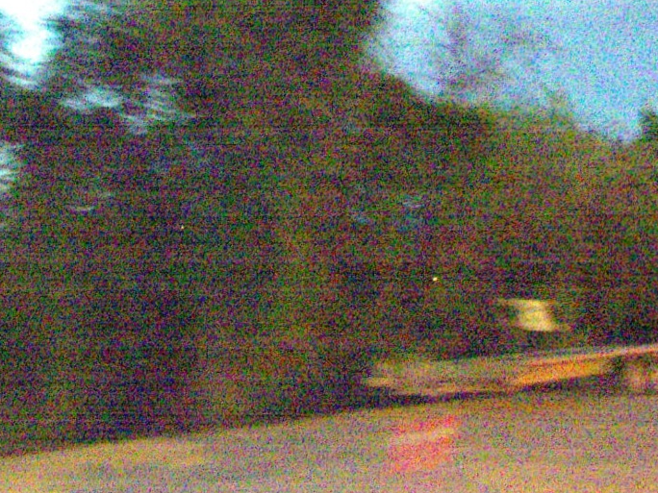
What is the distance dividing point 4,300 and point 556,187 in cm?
877

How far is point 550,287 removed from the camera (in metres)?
19.9

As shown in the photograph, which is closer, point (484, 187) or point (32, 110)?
point (32, 110)

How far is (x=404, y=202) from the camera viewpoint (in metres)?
16.2

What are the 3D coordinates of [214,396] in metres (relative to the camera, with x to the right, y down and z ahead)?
(-1.54, 1.97, 13.00)

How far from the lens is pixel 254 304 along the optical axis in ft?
43.1

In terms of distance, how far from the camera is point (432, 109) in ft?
49.4

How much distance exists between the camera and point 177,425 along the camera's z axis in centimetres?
1477

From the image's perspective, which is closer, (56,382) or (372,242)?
(56,382)

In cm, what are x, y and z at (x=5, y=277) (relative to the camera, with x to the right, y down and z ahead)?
(-418, 38, 1198)

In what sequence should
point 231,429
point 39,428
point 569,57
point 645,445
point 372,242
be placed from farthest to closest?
point 569,57, point 372,242, point 39,428, point 231,429, point 645,445

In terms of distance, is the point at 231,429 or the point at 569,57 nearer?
the point at 231,429

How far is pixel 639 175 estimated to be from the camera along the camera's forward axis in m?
21.3

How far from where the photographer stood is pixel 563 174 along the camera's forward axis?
17.0 m

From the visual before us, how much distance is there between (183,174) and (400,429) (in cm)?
645

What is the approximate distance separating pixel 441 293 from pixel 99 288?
5.41 meters

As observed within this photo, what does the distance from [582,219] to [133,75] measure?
30.7ft

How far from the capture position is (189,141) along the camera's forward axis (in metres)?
14.0

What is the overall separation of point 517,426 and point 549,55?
9171 millimetres

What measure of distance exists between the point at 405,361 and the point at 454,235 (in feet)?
10.2

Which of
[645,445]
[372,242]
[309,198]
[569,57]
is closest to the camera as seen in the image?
[645,445]

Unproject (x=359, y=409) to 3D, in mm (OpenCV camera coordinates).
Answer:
(360, 2033, 12776)

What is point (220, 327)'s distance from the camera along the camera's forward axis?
13085 mm
